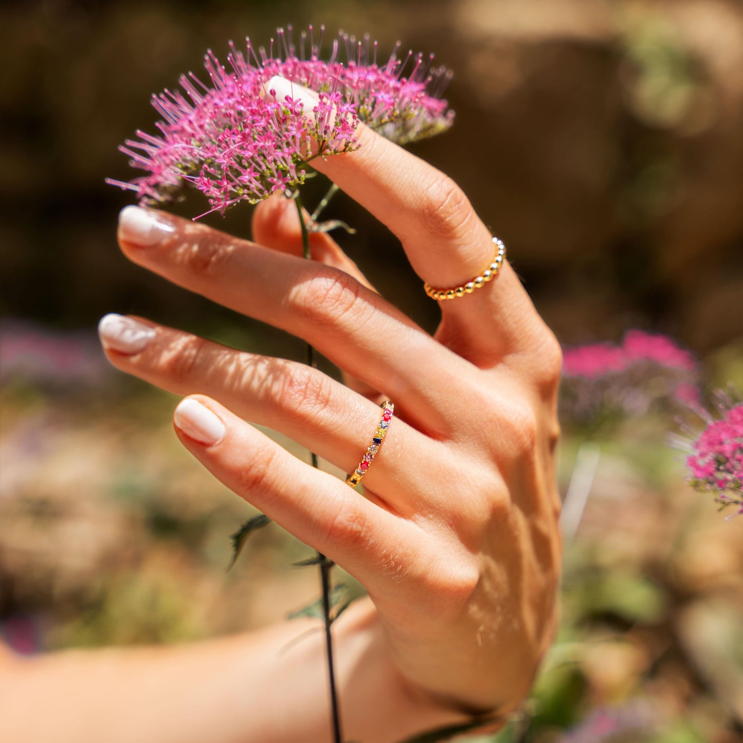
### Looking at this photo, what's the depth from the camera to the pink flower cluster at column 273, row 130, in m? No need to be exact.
The pink flower cluster at column 273, row 130 sits about 0.17 meters away.

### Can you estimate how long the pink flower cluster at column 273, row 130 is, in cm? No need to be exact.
Probably 8 centimeters.

